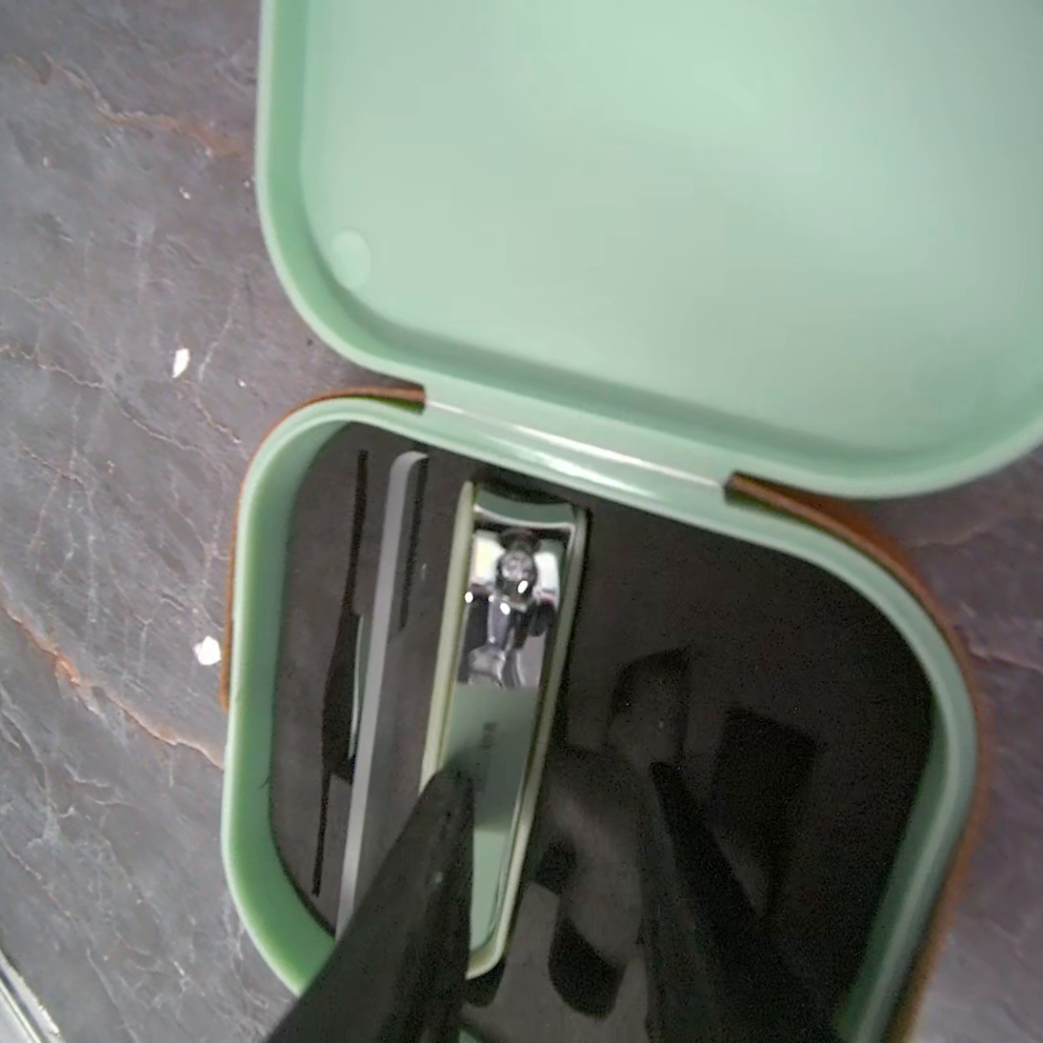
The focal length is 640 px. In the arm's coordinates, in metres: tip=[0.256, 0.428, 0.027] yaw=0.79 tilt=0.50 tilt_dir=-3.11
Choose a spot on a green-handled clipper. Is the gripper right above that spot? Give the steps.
Green-handled clipper: at (508, 654)
Spot straight below the gripper: (566, 812)
Gap right in the picture ≈ -0.007 m
Gap up in the picture ≈ 0.024 m
Picture right, in the arm's axes = (cos(yaw), sin(yaw)) = (cos(0.79), sin(0.79)) = (0.704, 0.710)
Picture up, in the arm's axes = (-sin(yaw), cos(yaw)) = (-0.710, 0.704)
Move = gap right × picture right + gap up × picture up = -0.007 × (0.704, 0.710) + 0.024 × (-0.710, 0.704) = (-0.022, 0.012) m
New position = tip + move = (0.256, 0.428) + (-0.022, 0.012) = (0.234, 0.440) m
Length of the move = √((-0.022)² + 0.012²) = 0.025 m
Lined up (within 0.02 m)? 0.025 ≥ 0.02, so no
